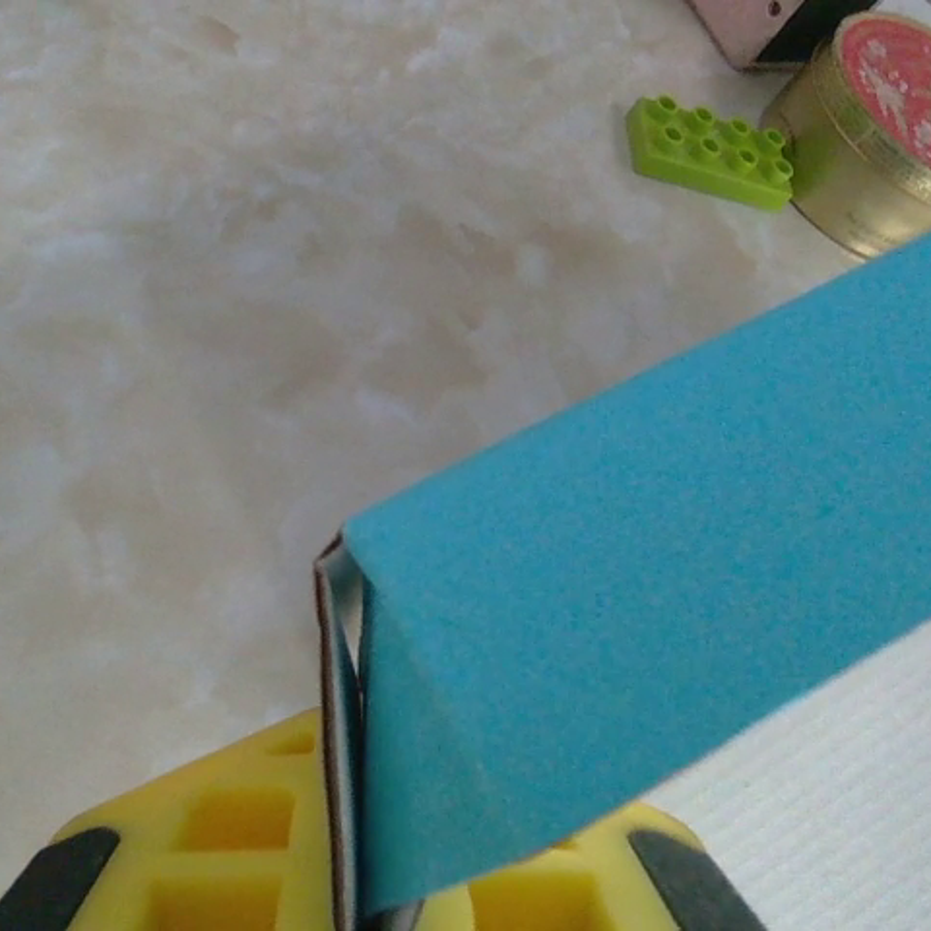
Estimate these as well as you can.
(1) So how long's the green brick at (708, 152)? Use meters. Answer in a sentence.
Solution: Physically, the green brick at (708, 152) is about 0.066 meters in length.
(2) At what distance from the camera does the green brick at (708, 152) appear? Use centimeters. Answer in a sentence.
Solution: From the lens, the green brick at (708, 152) is about 27.9 centimeters away.
